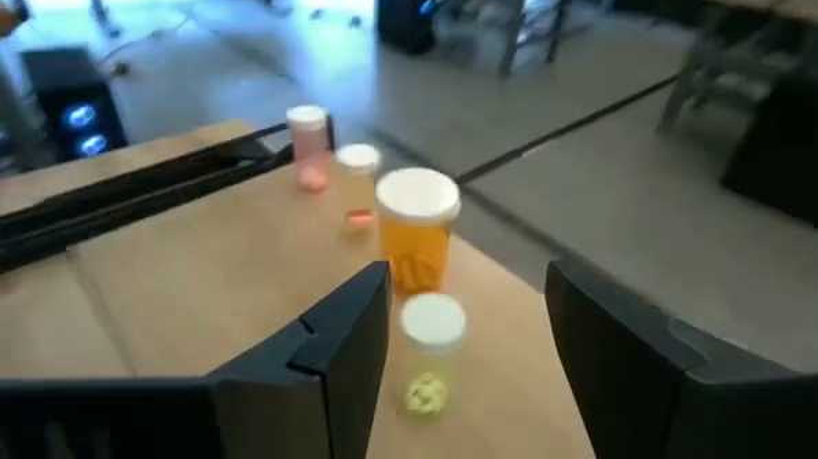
**Question:** Coming at the small bottle @ (356,177) from the side opposite the gripper: is that from the right or left in the image?
**Answer:** Left

**Question:** After mirroring the image left-to-right, on which side of the gripper, right or left, would the pink bottle @ (308,146) sit?
**Answer:** Right

